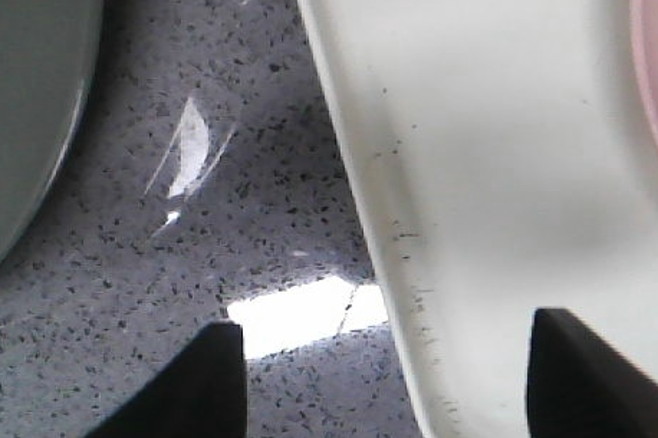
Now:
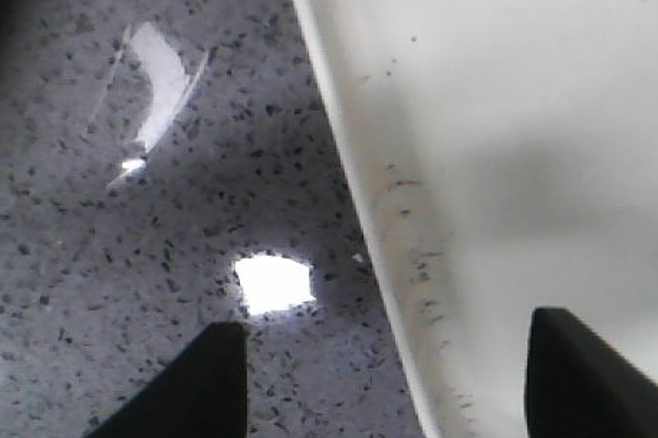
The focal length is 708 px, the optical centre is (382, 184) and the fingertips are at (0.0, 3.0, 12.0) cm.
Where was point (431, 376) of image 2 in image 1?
[426, 386]
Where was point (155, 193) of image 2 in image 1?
[213, 240]
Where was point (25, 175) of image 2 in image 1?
[111, 225]
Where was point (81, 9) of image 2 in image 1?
[160, 98]
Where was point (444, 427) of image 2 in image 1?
[436, 426]
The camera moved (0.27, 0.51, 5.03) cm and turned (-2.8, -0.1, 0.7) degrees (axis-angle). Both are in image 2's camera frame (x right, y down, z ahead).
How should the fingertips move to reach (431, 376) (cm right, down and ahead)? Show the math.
In image 1: (426, 386)
Lens distortion: small
Without the rotation = (426, 386) rotated by (2.8, 0.1, -0.7) degrees = (429, 349)
Disparity in y = 349 − 376 = -27 px
Pixels from centre = 349 − 184 = 165 px
Depth = (focal length × move down − pixels from centre × move ahead) ÷ disparity = (708 × 0.51 − 165 × 5.03) ÷ (-27) = (361.08 − 829.95) ÷ (-27) = -468.87 ÷ (-27) = 17.4 cm
Right of the camera = (x − centre x) × depth ÷ focal length = (431 − 382) × 17.4 ÷ 708 = 1.2 cm
Down from the camera = (y − centre y) × depth ÷ focal length = (376 − 184) × 17.4 ÷ 708 = 4.7 cm
From the fingertips = (right, down, depth) − fingertips = (1.2, 4.7, 17.4) − (0.0, 3.0, 12.0) = (1.2, 1.7, 5.4) cm
Would the fingertips close on that exact spot? no
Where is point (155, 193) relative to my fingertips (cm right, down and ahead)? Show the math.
In image 1: (213, 240)
Lens distortion: small
Without the rotation = (213, 240) rotated by (2.8, 0.1, -0.7) degrees = (215, 207)
Disparity in x = 215 − 155 = 60 px
Pixels from centre = 215 − 382 = -167 px
Depth = (focal length × move right − pixels from centre × move ahead) ÷ disparity = (708 × 0.27 − (-167) × 5.03) ÷ 60 = (191.16 − (-840.01)) ÷ 60 = 1031.17 ÷ 60 = 17.2 cm
Right of the camera = (x − centre x) × depth ÷ focal length = (155 − 382) × 17.2 ÷ 708 = -5.5 cm
Down from the camera = (y − centre y) × depth ÷ focal length = (193 − 184) × 17.2 ÷ 708 = 0.2 cm
From the fingertips = (right, down, depth) − fingertips = (-5.5, 0.2, 17.2) − (0.0, 3.0, 12.0) = (-5.5, -2.8, 5.2) cm
Would the fingertips close on that exact spot? no
